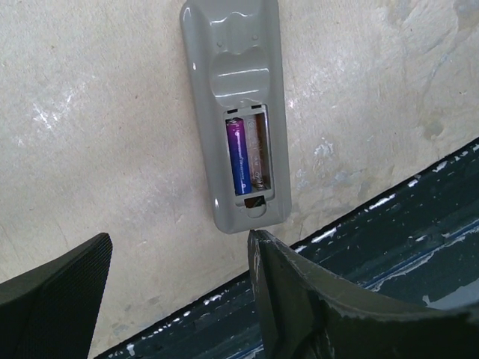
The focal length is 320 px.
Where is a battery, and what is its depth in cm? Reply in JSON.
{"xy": [236, 140], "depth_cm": 17.4}
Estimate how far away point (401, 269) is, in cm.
24.2
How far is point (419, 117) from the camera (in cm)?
20.4
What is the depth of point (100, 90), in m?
0.17
